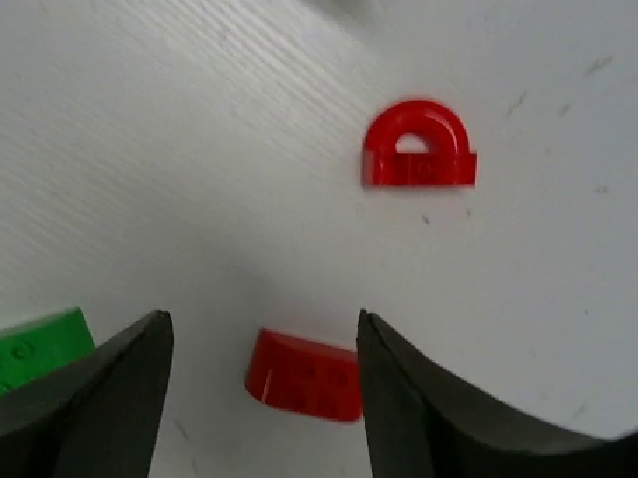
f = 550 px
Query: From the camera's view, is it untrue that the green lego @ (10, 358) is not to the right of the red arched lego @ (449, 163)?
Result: No.
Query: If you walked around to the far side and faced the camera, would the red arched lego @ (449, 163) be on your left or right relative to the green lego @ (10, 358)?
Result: Left.
